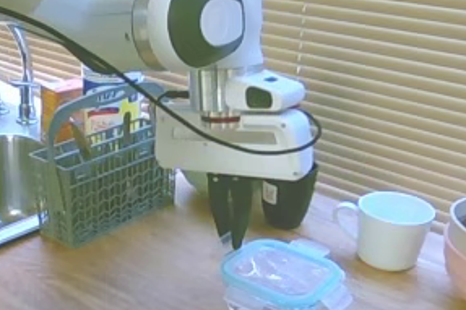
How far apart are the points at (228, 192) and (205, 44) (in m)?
0.216
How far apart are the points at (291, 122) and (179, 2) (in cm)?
17.7
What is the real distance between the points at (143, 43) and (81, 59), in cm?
9.5
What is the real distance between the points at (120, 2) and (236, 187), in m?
0.252
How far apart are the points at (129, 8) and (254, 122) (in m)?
0.183
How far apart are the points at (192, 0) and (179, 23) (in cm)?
2.4
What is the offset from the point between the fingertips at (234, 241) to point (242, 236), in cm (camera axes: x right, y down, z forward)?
0.9, -0.6, -0.7
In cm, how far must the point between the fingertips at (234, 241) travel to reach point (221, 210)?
4.6
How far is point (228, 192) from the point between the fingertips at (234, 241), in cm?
6.5
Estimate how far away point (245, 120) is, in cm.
70.0
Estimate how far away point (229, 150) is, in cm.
73.7
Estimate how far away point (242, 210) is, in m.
0.769
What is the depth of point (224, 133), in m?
0.736
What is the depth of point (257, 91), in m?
0.673
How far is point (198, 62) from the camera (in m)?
0.620
